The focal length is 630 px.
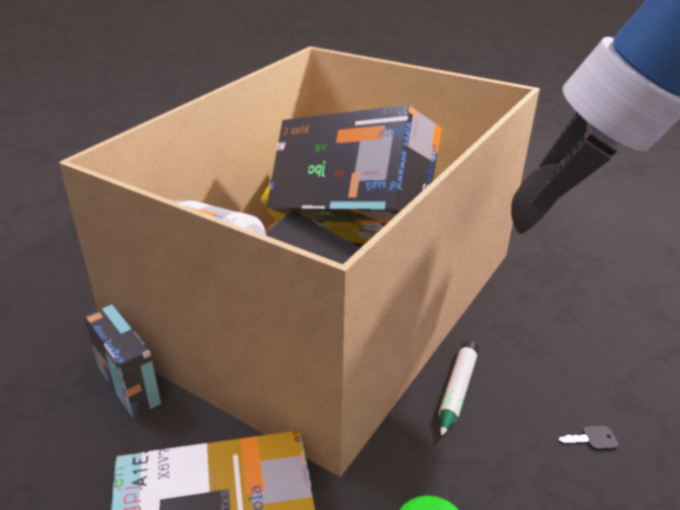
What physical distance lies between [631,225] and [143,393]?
68.0cm

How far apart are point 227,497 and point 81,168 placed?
303mm

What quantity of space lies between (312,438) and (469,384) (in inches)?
7.24

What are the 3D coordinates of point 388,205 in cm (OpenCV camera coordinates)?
(4.5, -4.6, 60.1)

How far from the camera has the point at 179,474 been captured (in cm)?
50.5

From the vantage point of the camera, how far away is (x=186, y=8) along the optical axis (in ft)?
6.21

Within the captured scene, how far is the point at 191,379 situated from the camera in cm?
60.8

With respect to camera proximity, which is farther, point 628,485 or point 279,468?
point 628,485

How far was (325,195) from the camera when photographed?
2.140 feet

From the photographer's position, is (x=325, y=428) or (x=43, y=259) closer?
(x=325, y=428)

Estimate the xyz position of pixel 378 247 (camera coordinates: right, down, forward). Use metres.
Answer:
(0.028, -0.005, 0.458)

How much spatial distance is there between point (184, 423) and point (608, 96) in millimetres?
457

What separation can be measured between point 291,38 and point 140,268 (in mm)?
1206

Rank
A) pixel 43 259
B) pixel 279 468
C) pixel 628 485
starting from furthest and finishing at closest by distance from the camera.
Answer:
pixel 43 259
pixel 628 485
pixel 279 468

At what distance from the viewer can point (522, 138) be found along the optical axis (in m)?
0.71

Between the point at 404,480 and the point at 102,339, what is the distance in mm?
300

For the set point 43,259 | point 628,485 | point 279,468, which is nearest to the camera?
point 279,468

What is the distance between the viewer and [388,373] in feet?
1.87

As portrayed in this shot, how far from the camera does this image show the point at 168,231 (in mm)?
510

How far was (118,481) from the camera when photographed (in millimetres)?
497

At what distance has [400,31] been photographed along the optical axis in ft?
5.48

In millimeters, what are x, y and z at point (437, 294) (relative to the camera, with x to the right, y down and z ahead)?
(94, 39, 622)
